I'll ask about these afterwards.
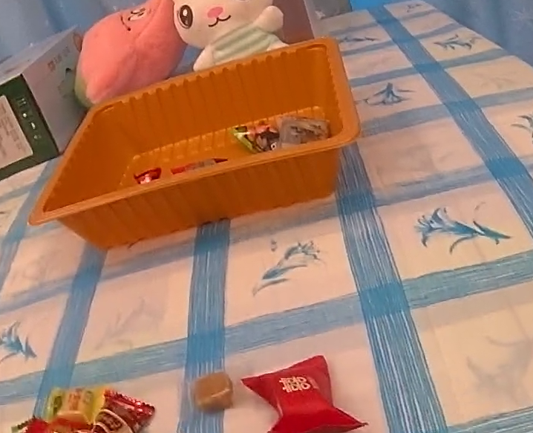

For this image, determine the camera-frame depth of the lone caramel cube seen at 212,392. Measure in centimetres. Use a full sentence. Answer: The lone caramel cube seen at 212,392 sits 30.4 centimetres from the camera.
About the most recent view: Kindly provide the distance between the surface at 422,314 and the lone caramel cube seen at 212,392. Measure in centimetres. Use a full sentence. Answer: The surface at 422,314 and the lone caramel cube seen at 212,392 are 13.1 centimetres apart.
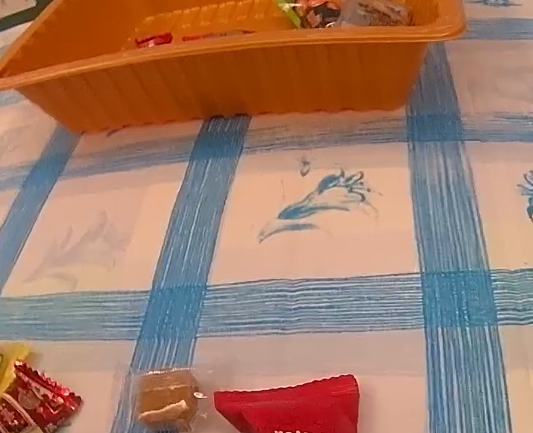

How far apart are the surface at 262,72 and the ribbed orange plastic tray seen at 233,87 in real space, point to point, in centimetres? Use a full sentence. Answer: The Euclidean distance from the surface at 262,72 to the ribbed orange plastic tray seen at 233,87 measures 2.2 centimetres.
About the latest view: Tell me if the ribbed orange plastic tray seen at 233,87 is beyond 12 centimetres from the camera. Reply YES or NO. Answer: YES.
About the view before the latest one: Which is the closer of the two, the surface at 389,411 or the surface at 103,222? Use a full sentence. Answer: Out of the surface at 389,411 and the surface at 103,222, closest to the camera is the surface at 389,411.
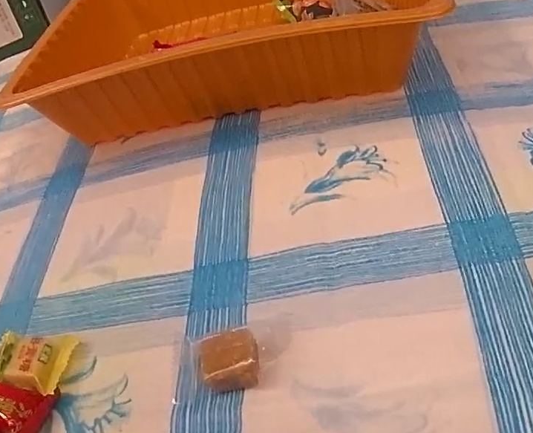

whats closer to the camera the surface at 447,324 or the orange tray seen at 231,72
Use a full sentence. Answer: Between the surface at 447,324 and the orange tray seen at 231,72, the one more in the foreground is the surface at 447,324.
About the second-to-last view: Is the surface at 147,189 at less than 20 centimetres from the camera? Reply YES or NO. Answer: NO.
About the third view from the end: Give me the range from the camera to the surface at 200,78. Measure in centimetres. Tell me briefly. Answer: The depth of the surface at 200,78 is 56.9 centimetres.
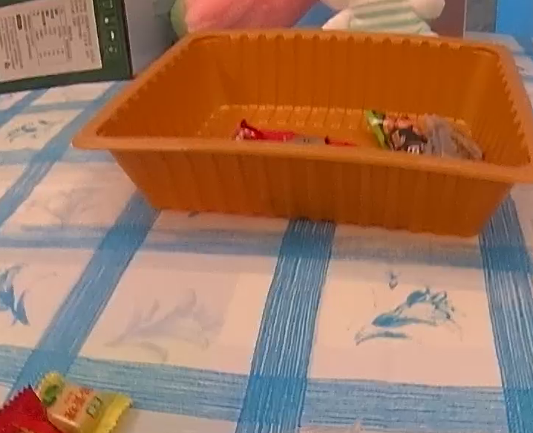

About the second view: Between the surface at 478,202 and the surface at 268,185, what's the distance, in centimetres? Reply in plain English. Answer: Straight-line distance, the surface at 478,202 to the surface at 268,185: 10.2 centimetres.
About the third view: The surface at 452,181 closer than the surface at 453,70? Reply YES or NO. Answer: YES.
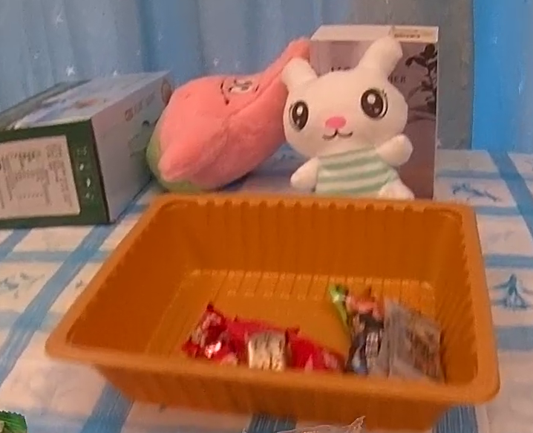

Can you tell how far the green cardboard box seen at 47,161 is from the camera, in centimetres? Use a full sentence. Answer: The distance from the camera to the green cardboard box seen at 47,161 is 60.3 centimetres.
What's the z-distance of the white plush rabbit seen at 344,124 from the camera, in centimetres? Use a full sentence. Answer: Relative to the camera, the white plush rabbit seen at 344,124 sits at a depth of 51.8 centimetres.
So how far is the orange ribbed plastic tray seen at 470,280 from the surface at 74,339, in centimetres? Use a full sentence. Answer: Between the orange ribbed plastic tray seen at 470,280 and the surface at 74,339, the distance is 26.6 centimetres.
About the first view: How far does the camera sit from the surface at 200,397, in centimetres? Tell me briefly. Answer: The depth of the surface at 200,397 is 30.4 centimetres.
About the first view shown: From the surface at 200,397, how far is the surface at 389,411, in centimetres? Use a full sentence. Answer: Taking depth into account, the surface at 200,397 and the surface at 389,411 are 10.8 centimetres apart.
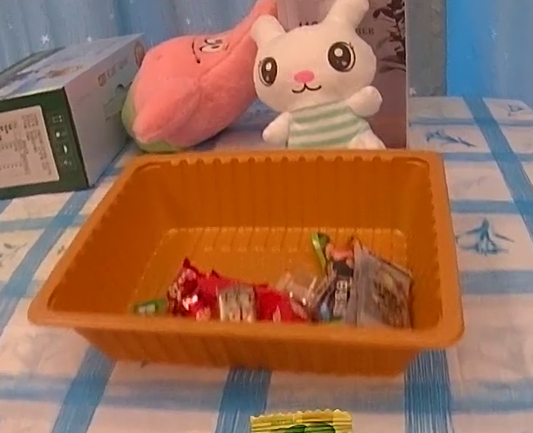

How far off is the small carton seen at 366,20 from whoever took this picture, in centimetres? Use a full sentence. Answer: The small carton seen at 366,20 lies at roughly 55.2 centimetres from the camera.
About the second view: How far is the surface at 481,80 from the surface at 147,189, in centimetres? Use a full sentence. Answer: A straight line from the surface at 481,80 to the surface at 147,189 would be 20.0 centimetres long.
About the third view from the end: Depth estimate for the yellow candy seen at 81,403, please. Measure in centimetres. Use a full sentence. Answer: The depth of the yellow candy seen at 81,403 is 22.4 centimetres.
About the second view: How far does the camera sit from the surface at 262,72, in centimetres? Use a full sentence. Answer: The distance between the camera and the surface at 262,72 comes out to 28.2 centimetres.
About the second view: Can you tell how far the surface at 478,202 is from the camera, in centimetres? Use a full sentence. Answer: The image puts the surface at 478,202 at a depth of 23.8 centimetres.
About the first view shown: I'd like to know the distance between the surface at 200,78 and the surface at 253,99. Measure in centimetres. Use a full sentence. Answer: The surface at 200,78 and the surface at 253,99 sit about 6.0 centimetres from each other.
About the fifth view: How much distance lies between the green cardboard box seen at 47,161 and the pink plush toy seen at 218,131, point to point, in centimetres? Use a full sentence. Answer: The real-world distance between the green cardboard box seen at 47,161 and the pink plush toy seen at 218,131 is approximately 19.8 centimetres.
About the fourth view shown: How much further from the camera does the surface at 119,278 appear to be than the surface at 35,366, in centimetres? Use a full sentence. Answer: The additional distance from the camera to the surface at 119,278, beyond the surface at 35,366, is 5.4 centimetres.
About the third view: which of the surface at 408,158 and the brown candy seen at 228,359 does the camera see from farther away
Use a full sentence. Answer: Looking at the surface at 408,158 and the brown candy seen at 228,359, the one further back is the surface at 408,158.
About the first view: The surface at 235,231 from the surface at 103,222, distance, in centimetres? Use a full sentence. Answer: Between the surface at 235,231 and the surface at 103,222, the distance is 11.1 centimetres.
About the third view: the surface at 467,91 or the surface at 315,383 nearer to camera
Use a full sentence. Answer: Of the two, the surface at 467,91 and the surface at 315,383, the one nearest the camera is the surface at 315,383.
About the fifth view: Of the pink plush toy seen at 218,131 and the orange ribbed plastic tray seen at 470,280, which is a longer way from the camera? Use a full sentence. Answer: Seen from the camera, of the pink plush toy seen at 218,131 and the orange ribbed plastic tray seen at 470,280 the further one is the pink plush toy.
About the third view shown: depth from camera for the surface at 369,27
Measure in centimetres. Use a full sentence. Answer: The image puts the surface at 369,27 at a depth of 27.5 centimetres.
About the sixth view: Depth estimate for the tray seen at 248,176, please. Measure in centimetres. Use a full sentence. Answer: Seen from the camera, the tray seen at 248,176 lies at a depth of 48.4 centimetres.
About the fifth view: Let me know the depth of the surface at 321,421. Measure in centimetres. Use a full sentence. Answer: The distance between the camera and the surface at 321,421 comes out to 33.1 centimetres.
